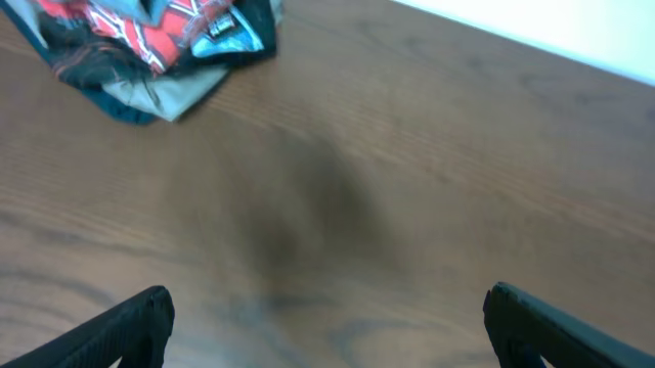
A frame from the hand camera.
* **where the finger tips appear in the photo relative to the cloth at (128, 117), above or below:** below
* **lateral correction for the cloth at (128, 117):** left
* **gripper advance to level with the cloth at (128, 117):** 0.30 meters
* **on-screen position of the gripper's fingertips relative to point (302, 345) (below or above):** above
